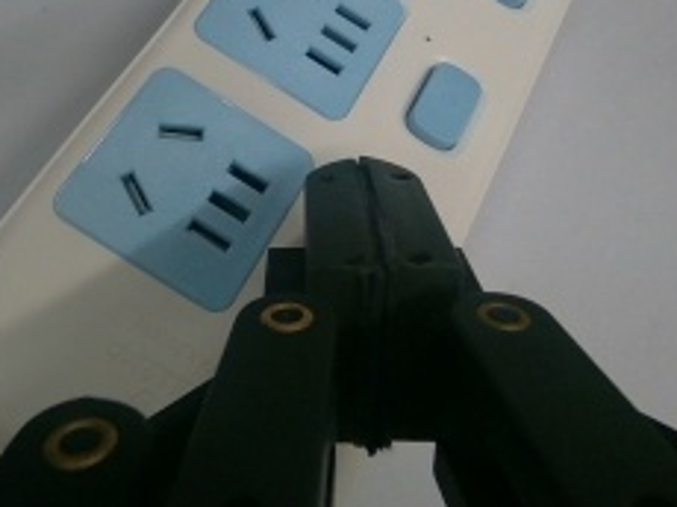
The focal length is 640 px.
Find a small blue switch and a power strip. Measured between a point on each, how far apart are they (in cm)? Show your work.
Small blue switch: at (442, 107), depth ≈ 12.9 cm
Power strip: at (351, 45), depth ≈ 13.0 cm
Offset in the image plane ≈ 2.2 cm
Depth offset = 13.0 − 12.9 = 0.1 cm
Distance = √(offset in the image plane² + depth offset²) = √(2.2² + 0.1²) = 2.2 cm
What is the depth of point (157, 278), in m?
0.105
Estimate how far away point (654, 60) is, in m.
0.189
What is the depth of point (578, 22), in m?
0.188
